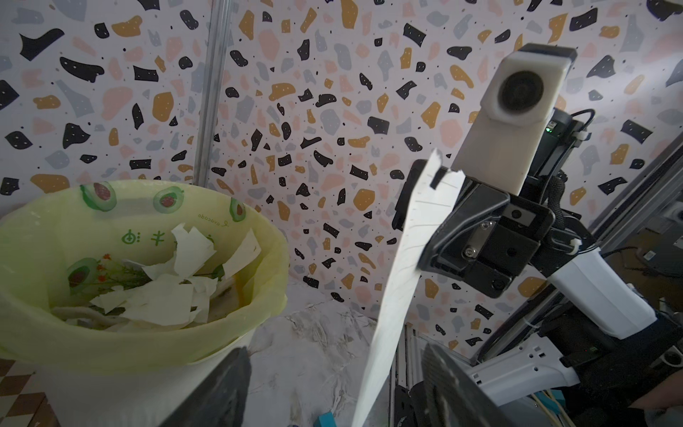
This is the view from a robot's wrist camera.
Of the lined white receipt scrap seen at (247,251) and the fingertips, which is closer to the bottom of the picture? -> the fingertips
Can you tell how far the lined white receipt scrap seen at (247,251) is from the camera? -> 370mm
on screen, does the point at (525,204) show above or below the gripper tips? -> above
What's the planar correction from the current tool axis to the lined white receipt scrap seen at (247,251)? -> left 138mm, down 117mm
